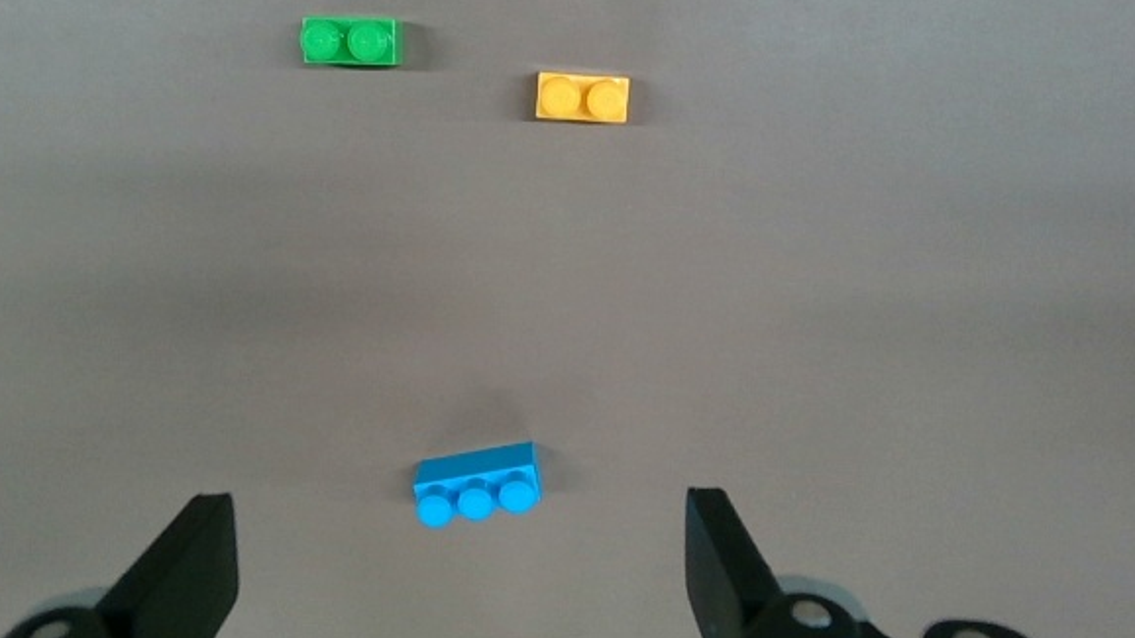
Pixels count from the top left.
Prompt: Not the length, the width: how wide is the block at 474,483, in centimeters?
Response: My estimate is 5.4cm.

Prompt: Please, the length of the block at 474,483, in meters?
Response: Maybe 0.100m.

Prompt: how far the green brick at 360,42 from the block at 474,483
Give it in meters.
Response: Estimated: 0.339m.

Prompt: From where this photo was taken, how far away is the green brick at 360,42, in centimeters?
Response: About 50.3cm.

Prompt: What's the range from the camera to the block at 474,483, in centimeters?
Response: I'd estimate 58.5cm.

